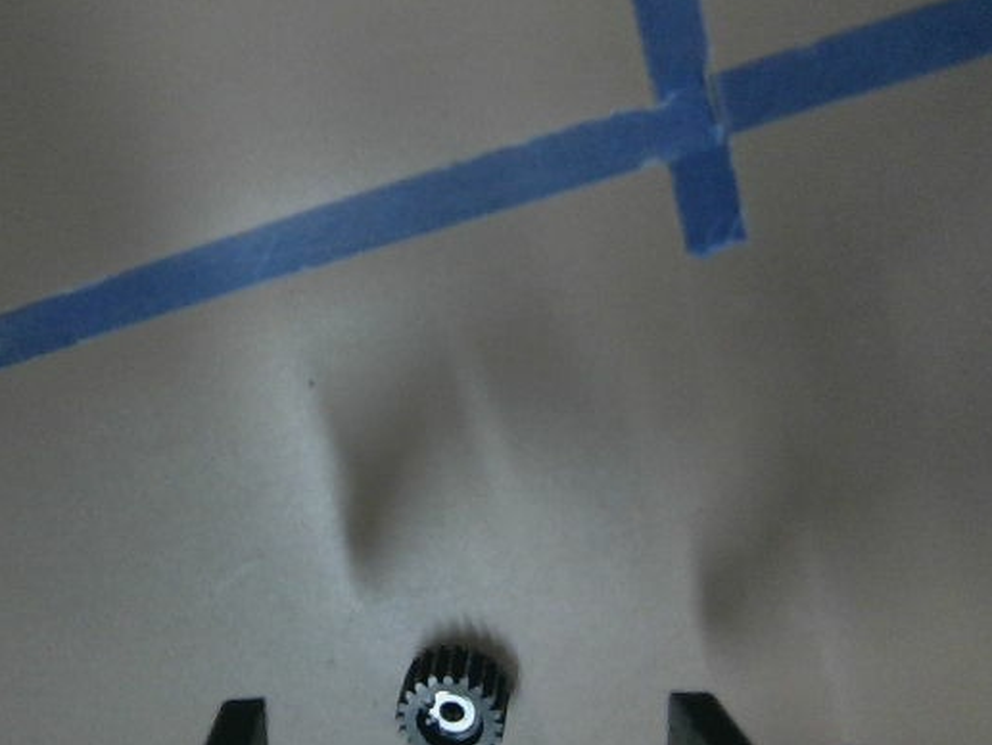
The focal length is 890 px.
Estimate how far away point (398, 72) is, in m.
0.153
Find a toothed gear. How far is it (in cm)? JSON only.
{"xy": [457, 692], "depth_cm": 17.8}
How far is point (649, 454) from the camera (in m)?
0.164
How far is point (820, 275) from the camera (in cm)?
15.1
